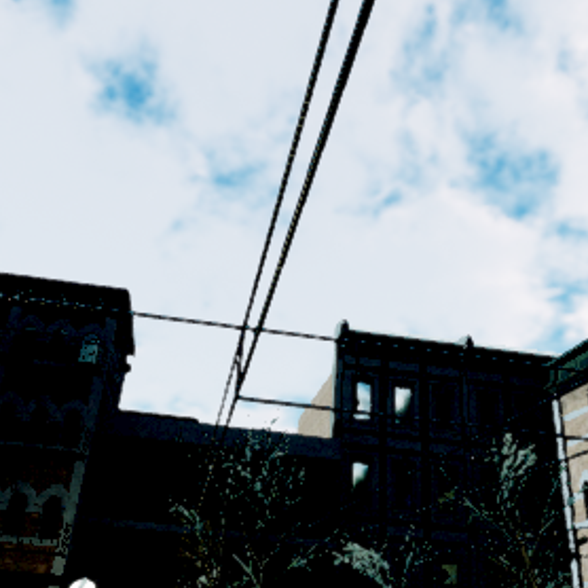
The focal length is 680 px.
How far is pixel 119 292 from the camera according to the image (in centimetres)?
2243

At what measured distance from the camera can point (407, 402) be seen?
26583 millimetres

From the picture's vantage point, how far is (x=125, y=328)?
25.2m

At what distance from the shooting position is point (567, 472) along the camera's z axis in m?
22.8

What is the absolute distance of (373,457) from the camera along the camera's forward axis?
1000 inches

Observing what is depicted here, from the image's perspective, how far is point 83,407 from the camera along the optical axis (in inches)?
828

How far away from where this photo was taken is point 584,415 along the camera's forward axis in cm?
2227

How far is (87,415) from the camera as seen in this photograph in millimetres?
20812
